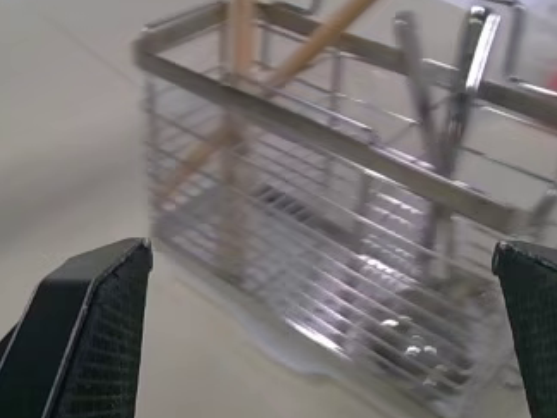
<question>What's the camera's distance to pixel 410,346?
1: 173 mm 2: 305 mm</question>
<answer>2</answer>
<question>Need depth of pixel 28,356 from the camera.
1: 44 mm 2: 65 mm</question>
<answer>2</answer>
<question>At what distance from the camera does pixel 24,375 appear?
1: 133 mm 2: 63 mm</question>
<answer>2</answer>
<question>Identify the one closer to the camera: pixel 384,317 or pixel 95,303.
1: pixel 384,317 2: pixel 95,303</question>
<answer>2</answer>
<question>Q: distance between pixel 410,346 and pixel 100,382?
1: 249 mm 2: 581 mm 3: 380 mm</question>
<answer>1</answer>
<question>How far is pixel 67,351 from where the picture was taken?
1: 130 mm 2: 65 mm 3: 259 mm</question>
<answer>2</answer>
<question>Could you estimate how far pixel 100,382 is from the camera?
1: 123 mm 2: 72 mm</question>
<answer>2</answer>
<question>Q: distance between pixel 384,317 and pixel 24,375?
1: 520 mm 2: 260 mm</question>
<answer>2</answer>
